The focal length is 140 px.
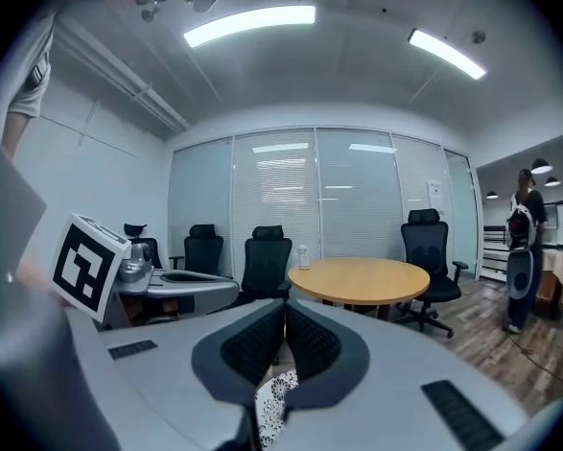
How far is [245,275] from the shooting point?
1449mm

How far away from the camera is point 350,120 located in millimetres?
1637

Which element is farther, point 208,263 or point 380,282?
point 208,263

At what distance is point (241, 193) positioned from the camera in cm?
179.1

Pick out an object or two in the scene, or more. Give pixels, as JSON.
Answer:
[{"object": "cushion", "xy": [269, 398]}]

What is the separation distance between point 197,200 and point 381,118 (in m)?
2.932

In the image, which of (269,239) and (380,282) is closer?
(380,282)

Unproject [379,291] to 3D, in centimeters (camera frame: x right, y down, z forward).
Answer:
(46.6, 31.3, 56.8)

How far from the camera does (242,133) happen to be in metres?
1.813

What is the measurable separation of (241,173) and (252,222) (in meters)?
0.667

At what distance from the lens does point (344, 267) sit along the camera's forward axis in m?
1.073

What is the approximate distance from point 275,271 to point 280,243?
29.2cm

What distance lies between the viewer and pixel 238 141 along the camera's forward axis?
6.010 ft

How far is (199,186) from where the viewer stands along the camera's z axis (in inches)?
74.04

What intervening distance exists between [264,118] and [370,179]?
1.675m

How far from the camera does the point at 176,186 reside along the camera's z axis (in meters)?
1.941

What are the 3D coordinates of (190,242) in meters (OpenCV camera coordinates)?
(-1.169, 0.209, 1.676)

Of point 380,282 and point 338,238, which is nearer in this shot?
point 380,282
